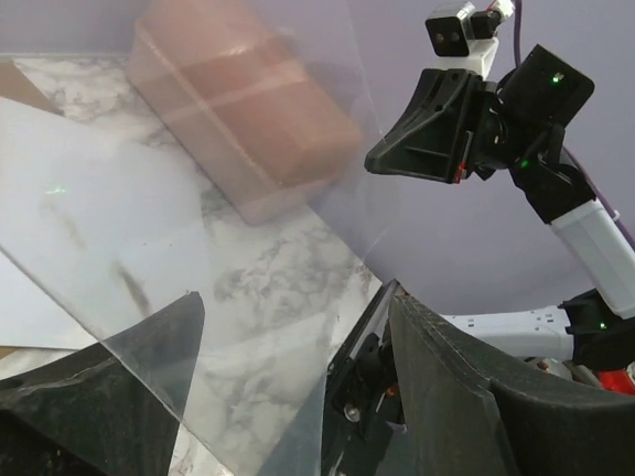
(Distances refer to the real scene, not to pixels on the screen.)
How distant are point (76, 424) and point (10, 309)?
1.578ft

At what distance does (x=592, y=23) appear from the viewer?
0.666 metres

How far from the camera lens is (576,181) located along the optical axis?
45.1cm

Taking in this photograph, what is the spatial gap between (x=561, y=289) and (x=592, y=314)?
313 mm

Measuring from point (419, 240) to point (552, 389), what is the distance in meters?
0.874

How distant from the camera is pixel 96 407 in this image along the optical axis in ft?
0.242

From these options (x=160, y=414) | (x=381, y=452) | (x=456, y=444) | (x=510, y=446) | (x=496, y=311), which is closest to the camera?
(x=510, y=446)

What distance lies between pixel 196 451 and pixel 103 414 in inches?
18.25

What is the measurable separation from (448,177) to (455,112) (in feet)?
0.190

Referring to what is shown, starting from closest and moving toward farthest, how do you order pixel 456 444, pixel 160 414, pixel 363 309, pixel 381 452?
pixel 456 444 < pixel 160 414 < pixel 381 452 < pixel 363 309

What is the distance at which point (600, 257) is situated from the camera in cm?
48.8

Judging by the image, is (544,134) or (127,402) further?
(544,134)

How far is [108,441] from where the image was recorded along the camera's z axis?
7.7 cm

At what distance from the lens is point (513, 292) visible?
87.6cm

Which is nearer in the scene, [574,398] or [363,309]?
[574,398]

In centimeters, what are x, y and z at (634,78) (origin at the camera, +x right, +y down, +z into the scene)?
(49.0, -24.6, 66.9)

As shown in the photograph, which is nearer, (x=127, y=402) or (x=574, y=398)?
(x=574, y=398)

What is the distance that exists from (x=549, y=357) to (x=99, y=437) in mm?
614

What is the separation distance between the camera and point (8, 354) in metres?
0.423

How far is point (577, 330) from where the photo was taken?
0.546 meters

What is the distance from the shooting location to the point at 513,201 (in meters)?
0.811

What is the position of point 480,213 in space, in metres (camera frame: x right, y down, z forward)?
(0.318, -0.048, 0.846)

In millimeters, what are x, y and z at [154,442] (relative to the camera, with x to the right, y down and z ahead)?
(-39, 49, 100)
